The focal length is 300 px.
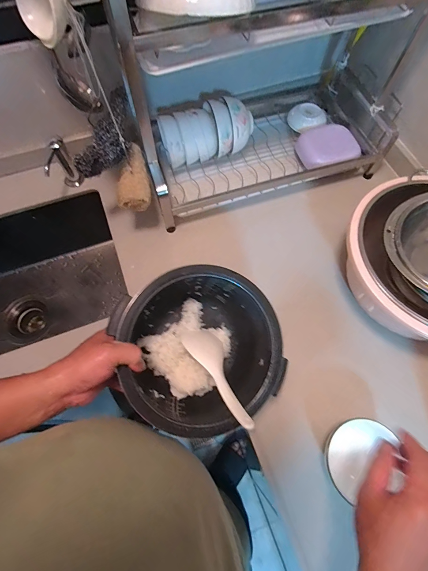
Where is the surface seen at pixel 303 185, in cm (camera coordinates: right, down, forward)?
(22.4, -24.9, 75.3)

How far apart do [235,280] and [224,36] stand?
390 millimetres

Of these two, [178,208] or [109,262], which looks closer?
[178,208]

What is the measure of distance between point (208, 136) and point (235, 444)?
114.6 centimetres

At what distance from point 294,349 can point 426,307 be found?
0.818 ft

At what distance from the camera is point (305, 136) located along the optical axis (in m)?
0.762

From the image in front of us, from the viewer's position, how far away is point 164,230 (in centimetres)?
70.6

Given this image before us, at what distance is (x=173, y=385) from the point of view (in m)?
0.498

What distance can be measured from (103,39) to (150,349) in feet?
1.928

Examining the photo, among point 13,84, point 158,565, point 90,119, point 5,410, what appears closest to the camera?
point 158,565

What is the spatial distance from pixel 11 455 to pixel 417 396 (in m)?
0.632

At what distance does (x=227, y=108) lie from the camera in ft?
2.206

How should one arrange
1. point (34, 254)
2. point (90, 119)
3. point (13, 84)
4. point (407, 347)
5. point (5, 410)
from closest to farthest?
point (5, 410), point (90, 119), point (407, 347), point (13, 84), point (34, 254)

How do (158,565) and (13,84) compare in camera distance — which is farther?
(13,84)

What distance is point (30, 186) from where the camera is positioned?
2.521 feet

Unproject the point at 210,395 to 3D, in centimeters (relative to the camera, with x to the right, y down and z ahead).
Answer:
(-0.6, 18.9, 51.9)

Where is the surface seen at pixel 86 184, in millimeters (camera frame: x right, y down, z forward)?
(-317, -252, 753)

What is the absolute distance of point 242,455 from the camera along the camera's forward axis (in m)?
1.230

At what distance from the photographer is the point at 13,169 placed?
0.772 metres

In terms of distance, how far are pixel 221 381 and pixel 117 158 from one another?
0.431 metres

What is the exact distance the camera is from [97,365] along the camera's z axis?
361 mm

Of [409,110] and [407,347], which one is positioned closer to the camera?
[407,347]

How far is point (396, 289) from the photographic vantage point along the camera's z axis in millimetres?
583
